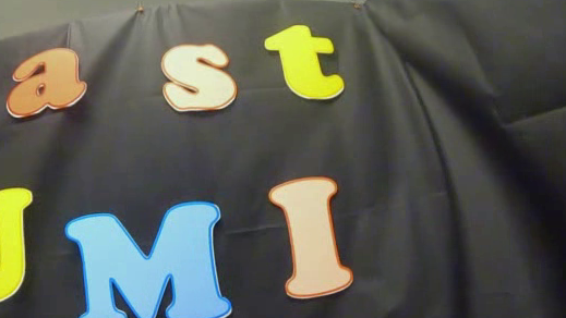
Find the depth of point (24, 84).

686 mm

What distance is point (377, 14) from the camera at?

906 mm

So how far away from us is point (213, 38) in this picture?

844 mm

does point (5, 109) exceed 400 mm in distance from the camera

yes

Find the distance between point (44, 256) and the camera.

573 mm

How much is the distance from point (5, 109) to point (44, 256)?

444 mm

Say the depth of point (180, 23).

850 mm

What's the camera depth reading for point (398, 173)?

760 mm

